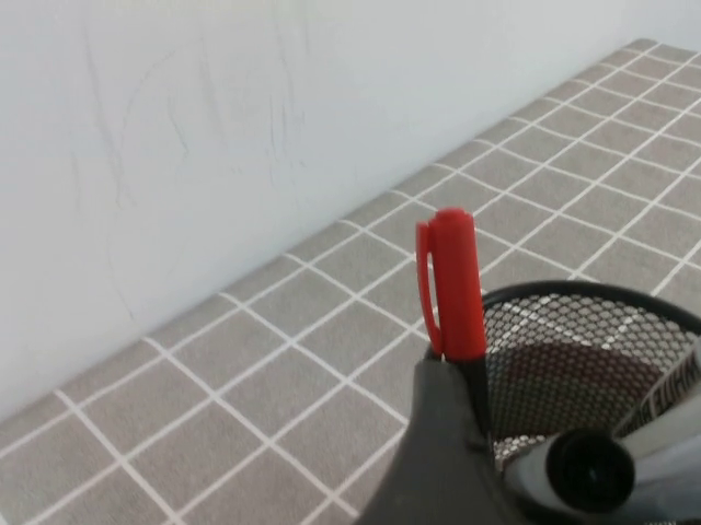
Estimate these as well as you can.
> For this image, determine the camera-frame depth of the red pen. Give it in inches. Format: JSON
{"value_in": 7.1}
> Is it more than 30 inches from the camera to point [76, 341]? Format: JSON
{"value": false}
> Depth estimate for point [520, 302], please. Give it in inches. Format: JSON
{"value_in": 8.3}
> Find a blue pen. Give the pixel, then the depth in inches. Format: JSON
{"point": null, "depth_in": null}
